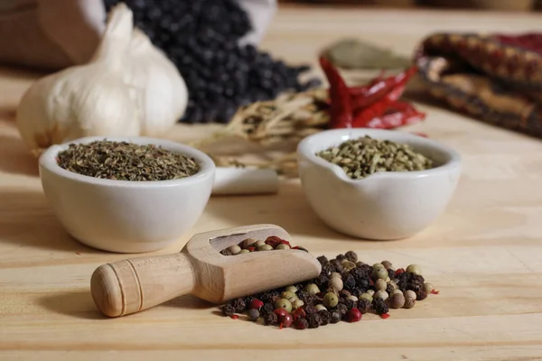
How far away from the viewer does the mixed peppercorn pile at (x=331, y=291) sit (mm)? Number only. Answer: 448
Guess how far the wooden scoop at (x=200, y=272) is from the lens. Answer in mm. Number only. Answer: 437
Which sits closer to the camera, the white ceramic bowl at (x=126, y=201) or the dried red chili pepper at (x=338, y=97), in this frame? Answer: white ceramic bowl
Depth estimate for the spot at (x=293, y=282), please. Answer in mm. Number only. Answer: 449
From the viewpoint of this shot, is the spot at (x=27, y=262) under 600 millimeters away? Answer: Yes
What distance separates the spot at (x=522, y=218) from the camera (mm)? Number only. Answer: 540
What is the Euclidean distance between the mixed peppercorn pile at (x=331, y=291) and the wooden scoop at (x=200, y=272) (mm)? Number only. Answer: 48
